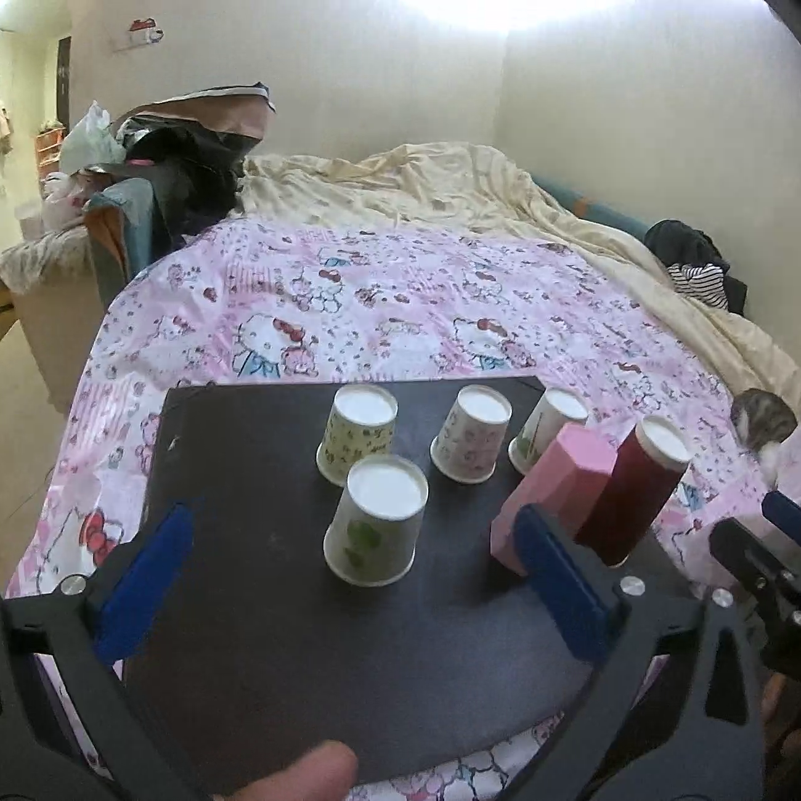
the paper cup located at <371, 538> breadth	6cm
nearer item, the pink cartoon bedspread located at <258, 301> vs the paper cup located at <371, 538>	the paper cup
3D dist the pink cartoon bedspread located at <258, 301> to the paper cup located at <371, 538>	46cm
